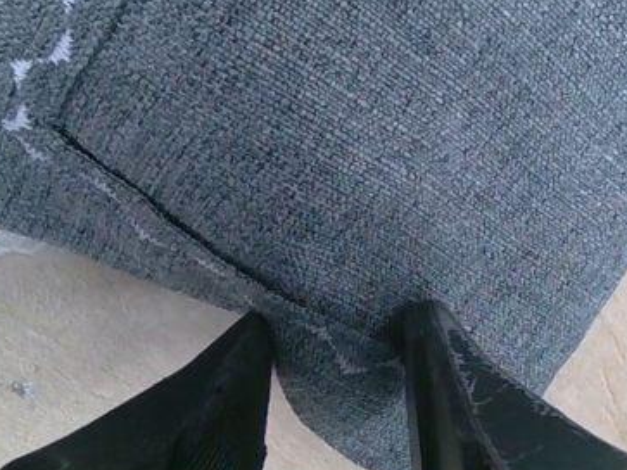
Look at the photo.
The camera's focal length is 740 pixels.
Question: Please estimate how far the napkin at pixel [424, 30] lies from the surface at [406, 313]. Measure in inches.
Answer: In the real scene, the napkin at pixel [424, 30] and the surface at [406, 313] are separated by 2.2 inches, point to point.

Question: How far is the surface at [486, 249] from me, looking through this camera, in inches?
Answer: From the viewpoint of this photo, the surface at [486, 249] is 6.3 inches away.

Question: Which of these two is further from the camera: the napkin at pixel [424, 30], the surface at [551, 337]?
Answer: From the camera's viewpoint, the farther of the napkin at pixel [424, 30] and the surface at [551, 337] is the surface at [551, 337].

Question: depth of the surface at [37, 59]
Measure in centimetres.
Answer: The depth of the surface at [37, 59] is 12.0 centimetres.

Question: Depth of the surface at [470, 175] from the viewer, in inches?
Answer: Measured from the camera, the surface at [470, 175] is 6.0 inches away.

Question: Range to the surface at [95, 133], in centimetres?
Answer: The depth of the surface at [95, 133] is 12.7 centimetres.

